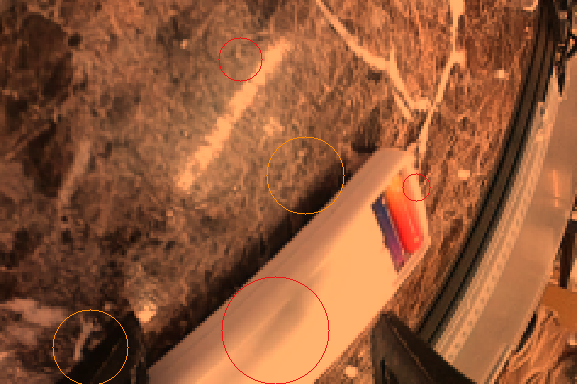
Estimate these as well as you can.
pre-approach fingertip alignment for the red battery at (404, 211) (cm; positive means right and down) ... +5, -2
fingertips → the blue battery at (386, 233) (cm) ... 6
